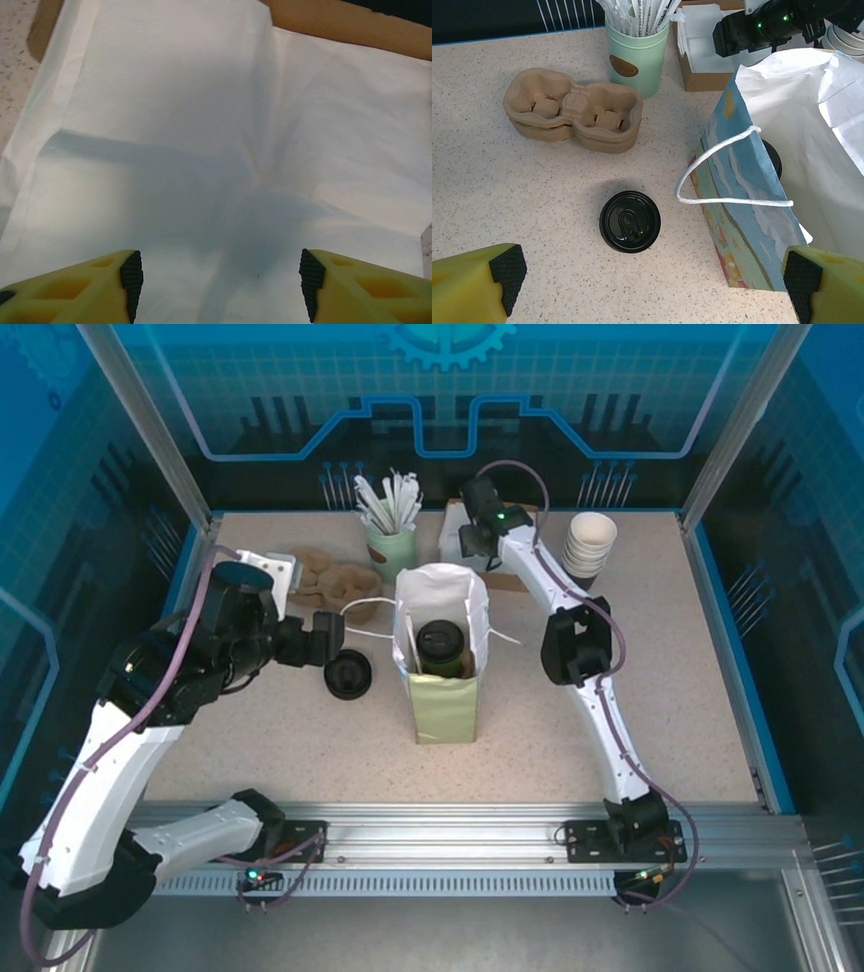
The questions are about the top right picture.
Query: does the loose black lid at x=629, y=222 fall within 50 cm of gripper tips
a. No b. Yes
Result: b.
